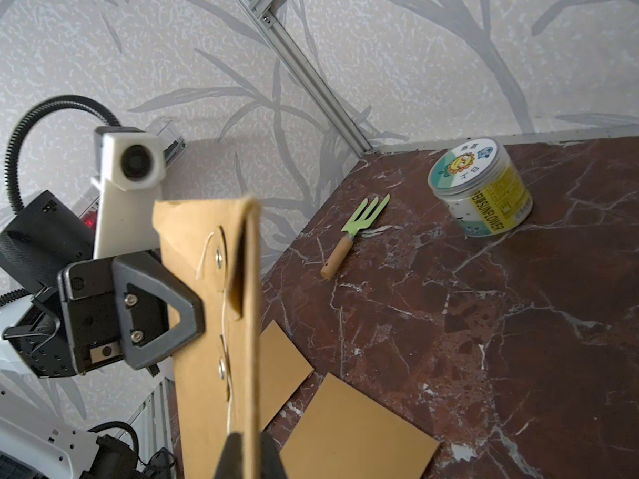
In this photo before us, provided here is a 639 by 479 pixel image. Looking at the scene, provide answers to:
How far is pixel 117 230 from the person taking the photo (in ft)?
0.71

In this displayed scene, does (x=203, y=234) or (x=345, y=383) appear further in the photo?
(x=345, y=383)

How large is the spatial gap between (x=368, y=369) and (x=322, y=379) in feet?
0.24

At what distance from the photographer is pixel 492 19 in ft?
1.67

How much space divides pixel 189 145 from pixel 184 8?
0.856 ft

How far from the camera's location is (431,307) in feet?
1.57

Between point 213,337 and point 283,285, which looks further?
point 283,285

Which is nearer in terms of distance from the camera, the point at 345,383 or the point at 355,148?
the point at 345,383

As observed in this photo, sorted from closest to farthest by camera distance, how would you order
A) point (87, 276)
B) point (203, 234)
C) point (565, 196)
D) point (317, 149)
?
point (203, 234) → point (87, 276) → point (565, 196) → point (317, 149)

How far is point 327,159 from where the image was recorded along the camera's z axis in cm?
91.5

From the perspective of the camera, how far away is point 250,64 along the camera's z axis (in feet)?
2.59

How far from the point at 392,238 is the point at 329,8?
39.9 centimetres

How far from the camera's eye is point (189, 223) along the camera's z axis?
16.2 centimetres

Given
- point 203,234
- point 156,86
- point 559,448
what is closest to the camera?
point 203,234

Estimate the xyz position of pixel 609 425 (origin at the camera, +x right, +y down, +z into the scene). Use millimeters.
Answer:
(208, 129, 313)

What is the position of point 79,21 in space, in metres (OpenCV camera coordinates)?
(-0.470, -0.401, 0.619)

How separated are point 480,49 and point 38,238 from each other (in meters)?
0.58

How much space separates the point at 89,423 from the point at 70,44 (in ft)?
2.58

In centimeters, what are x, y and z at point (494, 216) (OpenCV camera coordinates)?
(19.9, -2.5, 47.5)

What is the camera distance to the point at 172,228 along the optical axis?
17.6 centimetres

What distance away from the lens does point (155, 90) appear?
27.77 inches

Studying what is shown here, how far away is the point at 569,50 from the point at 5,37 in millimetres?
885

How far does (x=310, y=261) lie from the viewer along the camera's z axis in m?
0.74
